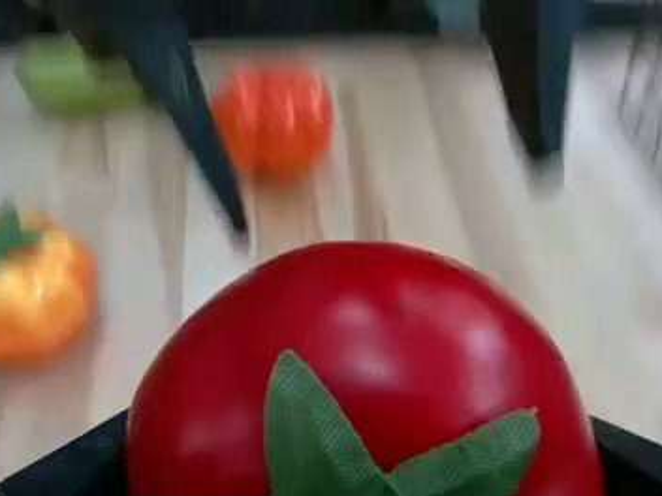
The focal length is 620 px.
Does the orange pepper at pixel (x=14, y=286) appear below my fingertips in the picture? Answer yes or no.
No
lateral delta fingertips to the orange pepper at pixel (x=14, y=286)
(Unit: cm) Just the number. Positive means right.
-14.9
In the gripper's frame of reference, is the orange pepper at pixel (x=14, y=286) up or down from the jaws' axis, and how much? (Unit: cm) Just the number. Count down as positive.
2.4
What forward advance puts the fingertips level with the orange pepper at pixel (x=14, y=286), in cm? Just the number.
18.1
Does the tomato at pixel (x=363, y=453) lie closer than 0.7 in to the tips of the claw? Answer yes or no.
No
